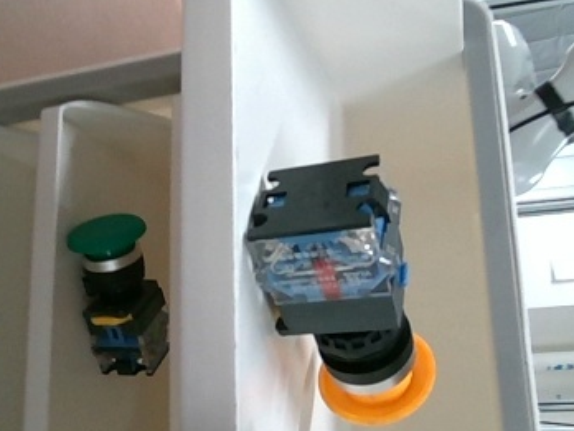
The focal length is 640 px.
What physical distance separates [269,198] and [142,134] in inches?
6.77

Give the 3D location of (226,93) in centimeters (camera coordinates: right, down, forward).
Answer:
(-1.4, -2.9, 15.2)

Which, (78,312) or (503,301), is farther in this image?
(78,312)

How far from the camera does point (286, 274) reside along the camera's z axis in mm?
187

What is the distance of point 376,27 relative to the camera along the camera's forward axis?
0.885ft

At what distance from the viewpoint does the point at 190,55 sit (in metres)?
0.157

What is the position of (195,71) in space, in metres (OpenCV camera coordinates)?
(-0.022, -0.035, 0.155)

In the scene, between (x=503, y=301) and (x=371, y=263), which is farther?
(x=503, y=301)

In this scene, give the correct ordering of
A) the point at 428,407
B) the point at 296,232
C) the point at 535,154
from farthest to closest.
the point at 535,154, the point at 428,407, the point at 296,232

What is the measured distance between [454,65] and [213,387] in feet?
0.662

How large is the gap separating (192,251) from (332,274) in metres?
0.056

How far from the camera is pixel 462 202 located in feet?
0.901

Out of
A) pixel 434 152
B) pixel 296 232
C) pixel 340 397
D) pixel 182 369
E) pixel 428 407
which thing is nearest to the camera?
pixel 182 369

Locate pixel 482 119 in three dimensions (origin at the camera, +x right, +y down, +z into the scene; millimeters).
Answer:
(78, -38, 260)

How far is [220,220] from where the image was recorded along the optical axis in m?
0.143

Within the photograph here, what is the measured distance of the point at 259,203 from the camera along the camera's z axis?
0.191 meters

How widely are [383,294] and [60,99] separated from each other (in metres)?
0.213

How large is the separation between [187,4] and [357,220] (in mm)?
71

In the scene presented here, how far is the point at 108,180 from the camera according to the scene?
1.132 feet

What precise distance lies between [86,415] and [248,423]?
165 mm

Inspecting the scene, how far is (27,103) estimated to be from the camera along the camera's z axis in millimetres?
326

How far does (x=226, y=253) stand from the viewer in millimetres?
141

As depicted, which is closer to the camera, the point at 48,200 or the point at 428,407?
the point at 428,407
